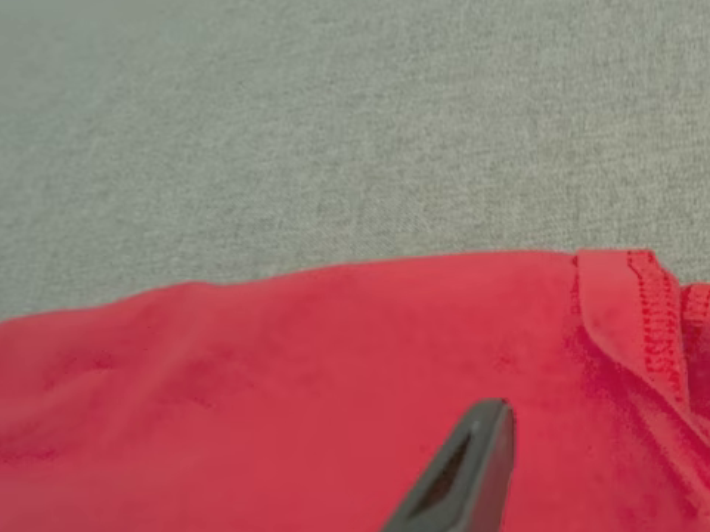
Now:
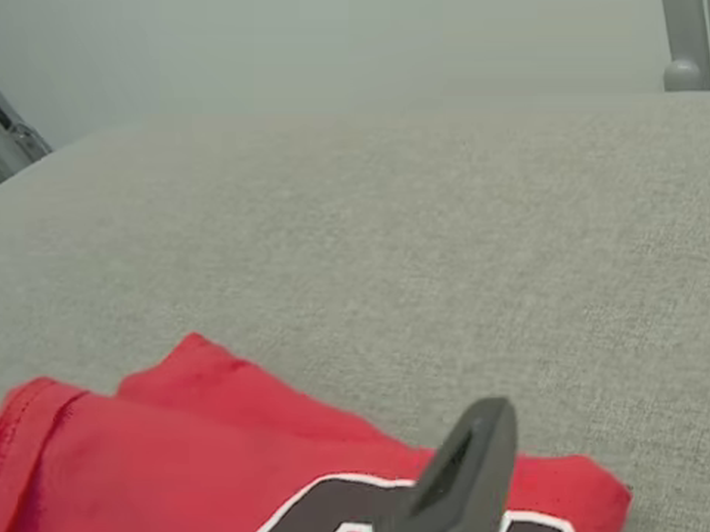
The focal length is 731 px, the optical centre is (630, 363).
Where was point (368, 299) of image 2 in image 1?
out of view
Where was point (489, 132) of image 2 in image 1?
out of view
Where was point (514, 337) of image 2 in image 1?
[75, 181]
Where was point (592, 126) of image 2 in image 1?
out of view
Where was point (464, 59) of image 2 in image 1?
out of view
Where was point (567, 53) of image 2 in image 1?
out of view
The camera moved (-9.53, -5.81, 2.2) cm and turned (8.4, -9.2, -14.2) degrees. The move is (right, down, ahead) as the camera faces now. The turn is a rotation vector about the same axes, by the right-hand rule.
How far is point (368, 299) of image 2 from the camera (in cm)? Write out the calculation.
Same point in image 1: out of view, so can't triangulate
Estimated depth: about 30.7 cm
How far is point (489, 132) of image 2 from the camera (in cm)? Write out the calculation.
Same point in image 1: out of view, so can't triangulate
Estimated depth: about 40.8 cm
